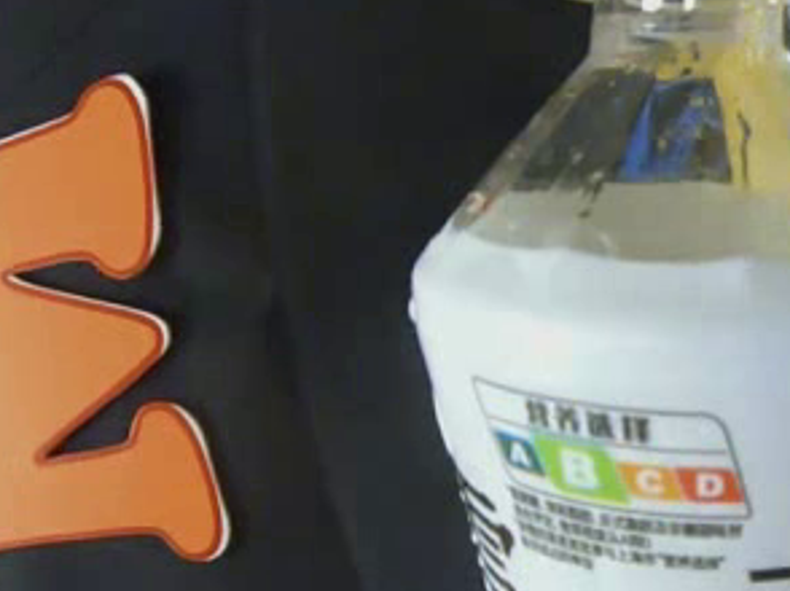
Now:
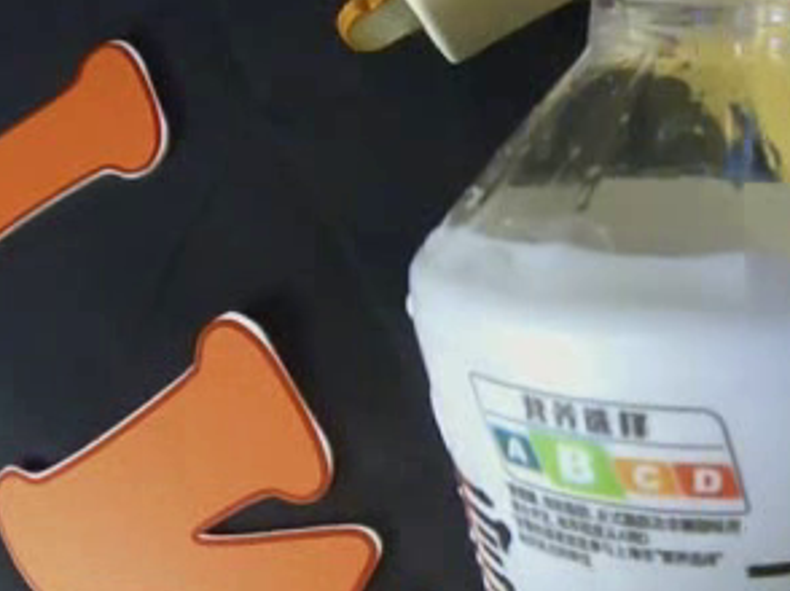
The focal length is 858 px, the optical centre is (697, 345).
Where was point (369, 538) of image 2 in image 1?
[158, 329]
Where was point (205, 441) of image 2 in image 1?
[51, 189]
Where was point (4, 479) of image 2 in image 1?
out of view
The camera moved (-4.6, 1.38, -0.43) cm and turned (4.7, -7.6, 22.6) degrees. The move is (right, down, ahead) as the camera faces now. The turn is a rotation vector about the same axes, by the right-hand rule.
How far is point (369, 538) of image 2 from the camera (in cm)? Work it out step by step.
In image 1: (158, 329)
Lens distortion: too large to triangulate
Estimated depth ≈ 51.0 cm
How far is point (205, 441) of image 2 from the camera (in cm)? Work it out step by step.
In image 1: (51, 189)
Lens distortion: too large to triangulate
Estimated depth ≈ 50.6 cm
